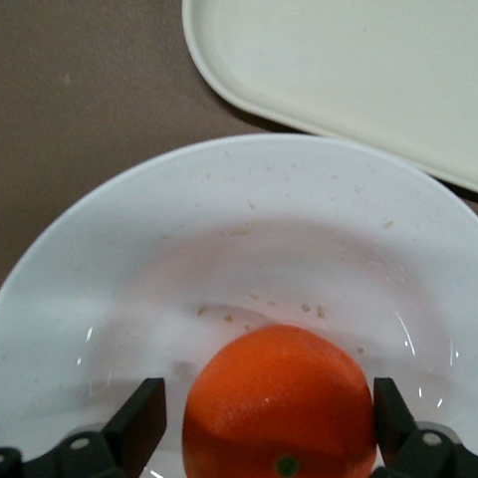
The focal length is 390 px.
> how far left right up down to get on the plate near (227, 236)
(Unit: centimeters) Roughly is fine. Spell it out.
left: two centimetres, then up: seven centimetres
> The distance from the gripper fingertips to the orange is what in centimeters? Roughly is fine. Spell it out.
four centimetres
